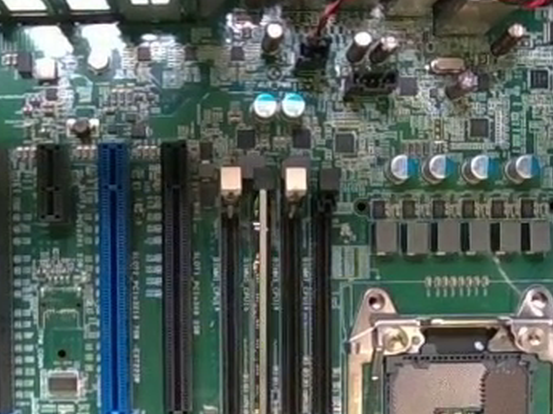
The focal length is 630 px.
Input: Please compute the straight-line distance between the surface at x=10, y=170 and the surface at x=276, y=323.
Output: About 4.1in.
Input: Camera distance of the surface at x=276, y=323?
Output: About 8.4in.
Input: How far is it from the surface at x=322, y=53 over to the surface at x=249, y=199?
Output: About 2.0in.
